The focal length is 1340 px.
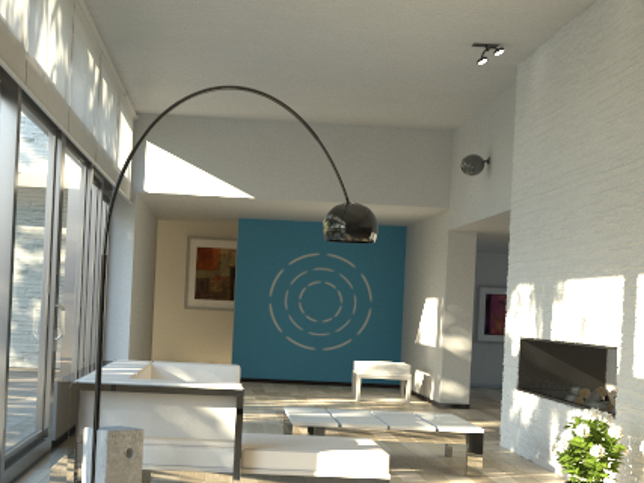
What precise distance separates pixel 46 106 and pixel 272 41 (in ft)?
9.81

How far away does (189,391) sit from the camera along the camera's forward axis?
19.6 ft

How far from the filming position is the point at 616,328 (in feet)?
25.2

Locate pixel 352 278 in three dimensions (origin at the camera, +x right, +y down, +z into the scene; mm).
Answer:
(408, 504, 18097)

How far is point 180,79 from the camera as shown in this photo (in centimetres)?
1224

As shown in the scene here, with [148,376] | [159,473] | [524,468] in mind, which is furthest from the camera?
[524,468]

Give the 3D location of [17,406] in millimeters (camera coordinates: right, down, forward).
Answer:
(-1721, 933, 7503)

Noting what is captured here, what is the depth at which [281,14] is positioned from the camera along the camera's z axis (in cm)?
936

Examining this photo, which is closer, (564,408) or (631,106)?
(631,106)

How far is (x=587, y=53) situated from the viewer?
871cm

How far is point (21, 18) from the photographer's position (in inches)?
264

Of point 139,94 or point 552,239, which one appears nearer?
point 552,239

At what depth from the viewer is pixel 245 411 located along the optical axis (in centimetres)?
1290

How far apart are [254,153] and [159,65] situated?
3.17m

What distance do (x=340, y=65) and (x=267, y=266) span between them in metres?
7.10

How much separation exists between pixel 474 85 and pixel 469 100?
2.76 feet

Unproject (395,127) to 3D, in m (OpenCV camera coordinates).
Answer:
(0.81, -1.24, 14.75)

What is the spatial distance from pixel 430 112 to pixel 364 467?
7863 mm

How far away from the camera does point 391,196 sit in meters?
14.7

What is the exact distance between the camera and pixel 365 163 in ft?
48.3

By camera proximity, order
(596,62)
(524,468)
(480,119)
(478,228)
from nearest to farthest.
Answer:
(596,62) < (524,468) < (480,119) < (478,228)

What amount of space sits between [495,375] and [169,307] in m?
5.62

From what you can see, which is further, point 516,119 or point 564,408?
point 516,119
